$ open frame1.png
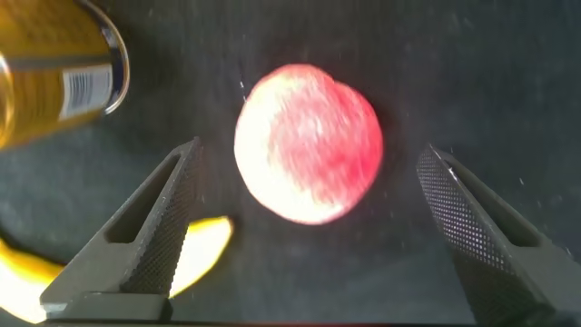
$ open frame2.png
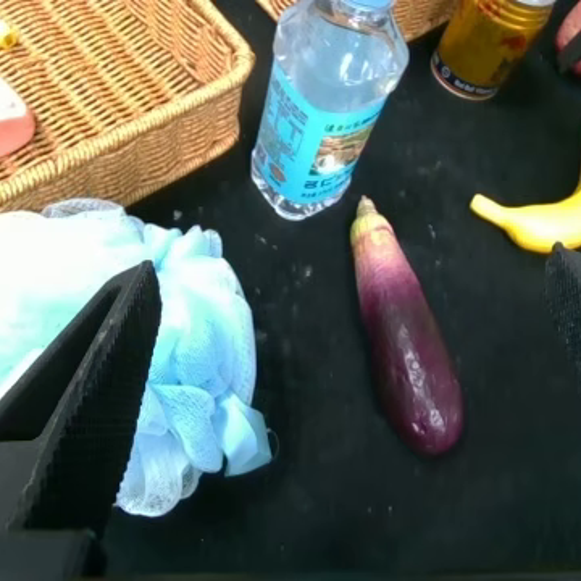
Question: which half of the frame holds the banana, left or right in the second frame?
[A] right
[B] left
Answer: [A] right

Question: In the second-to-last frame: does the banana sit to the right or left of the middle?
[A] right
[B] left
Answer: [B] left

